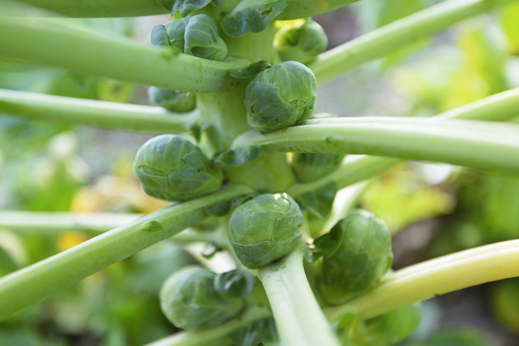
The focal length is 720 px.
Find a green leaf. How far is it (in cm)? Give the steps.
Location: (239, 155)
Endpoints: (215, 160), (260, 151)
Apparent size = √((260 - 215)² + (160 - 151)²) = 46 px
Physical size ≈ 1.7 cm
Distance from the camera = focal length × physical size / apparent size = 720 × 1.7 / 46 = 26.6 cm
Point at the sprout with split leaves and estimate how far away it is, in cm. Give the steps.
Location: (175, 169)
Endpoints: (135, 157), (221, 183)
Apparent size = √((221 - 135)² + (183 - 157)²) = 90 px
Physical size ≈ 3.4 cm
Distance from the camera = focal length × physical size / apparent size = 720 × 3.4 / 90 = 27.2 cm
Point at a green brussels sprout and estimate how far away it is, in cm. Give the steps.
Location: (354, 256)
Endpoints: (330, 303), (374, 215)
Apparent size = √((374 - 330)² + (303 - 215)²) = 98 px
Physical size ≈ 3.9 cm
Distance from the camera = focal length × physical size / apparent size = 720 × 3.9 / 98 = 28.7 cm
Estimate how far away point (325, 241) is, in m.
0.290
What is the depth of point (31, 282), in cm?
23.5
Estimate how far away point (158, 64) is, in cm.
20.9
